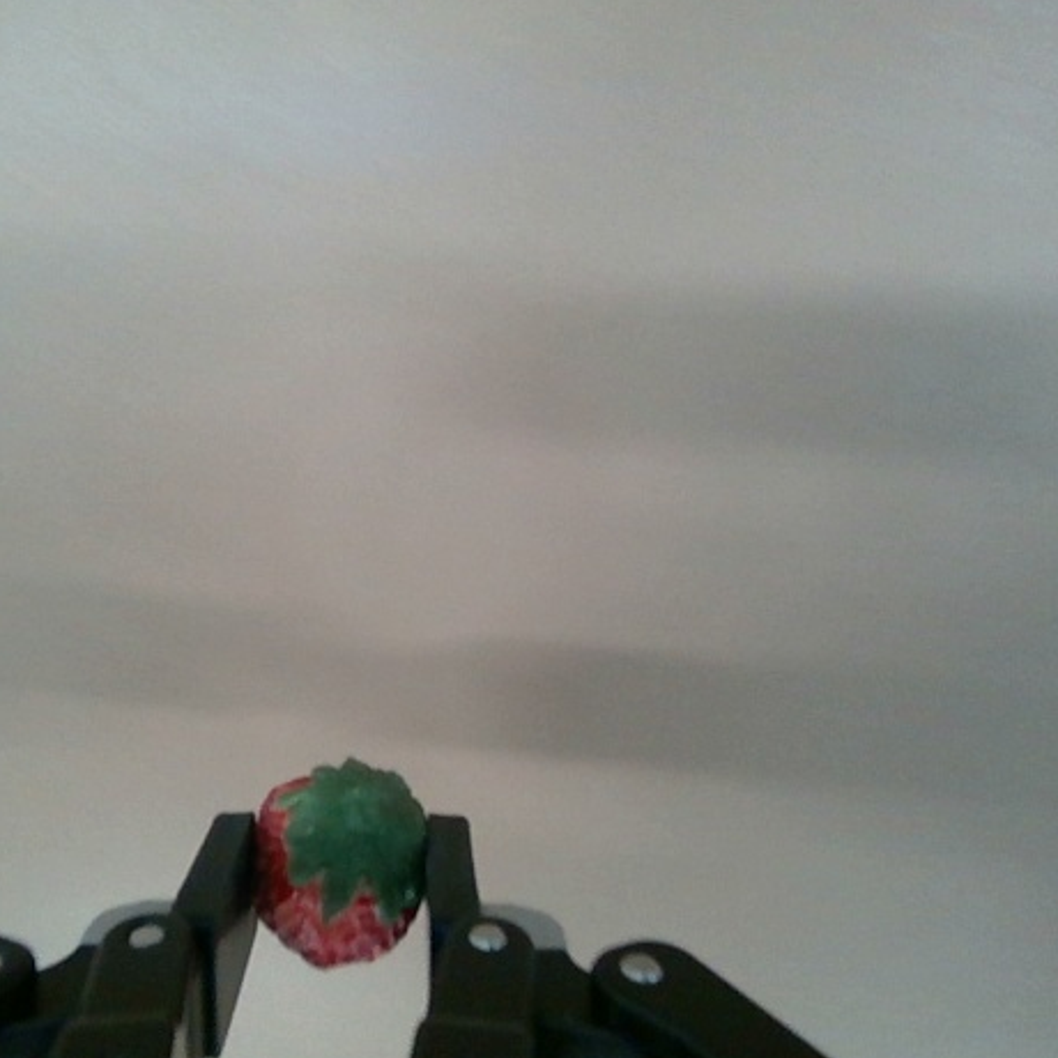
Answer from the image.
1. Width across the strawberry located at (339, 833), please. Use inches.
1.0 inches
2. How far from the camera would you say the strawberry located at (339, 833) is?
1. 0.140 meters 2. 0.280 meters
1
